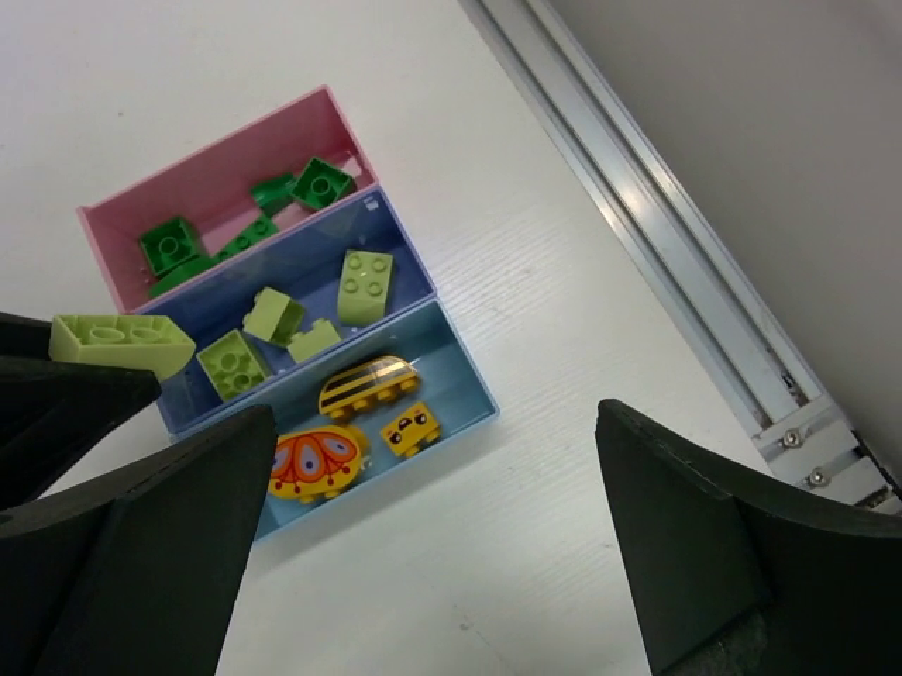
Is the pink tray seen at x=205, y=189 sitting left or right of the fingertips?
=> Left
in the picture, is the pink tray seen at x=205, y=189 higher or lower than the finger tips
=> Higher
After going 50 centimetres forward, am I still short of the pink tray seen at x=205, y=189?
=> Nope
